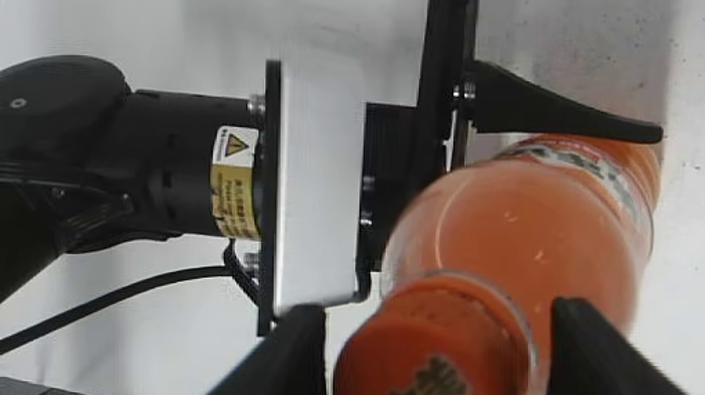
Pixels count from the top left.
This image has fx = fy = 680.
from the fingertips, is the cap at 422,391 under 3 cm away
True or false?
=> true
